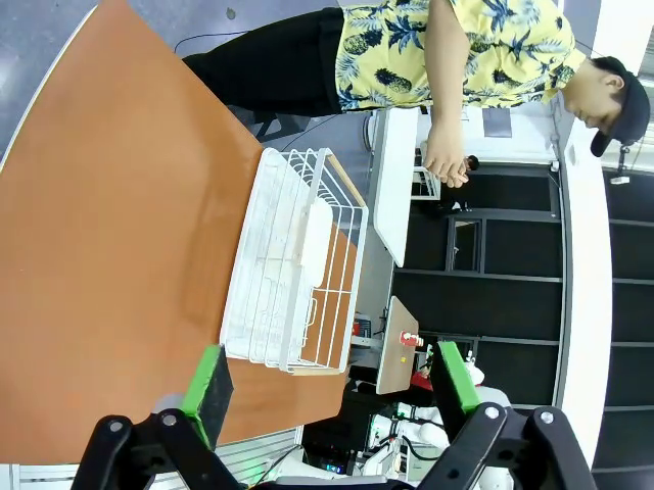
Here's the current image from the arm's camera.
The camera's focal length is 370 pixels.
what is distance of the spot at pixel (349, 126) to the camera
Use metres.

3.279 m

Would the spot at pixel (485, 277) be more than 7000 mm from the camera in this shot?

no

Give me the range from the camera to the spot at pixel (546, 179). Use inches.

197.3 in

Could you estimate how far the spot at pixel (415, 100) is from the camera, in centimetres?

89.2 cm

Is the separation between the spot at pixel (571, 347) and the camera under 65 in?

no

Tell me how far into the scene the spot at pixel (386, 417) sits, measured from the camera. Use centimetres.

226.6 cm

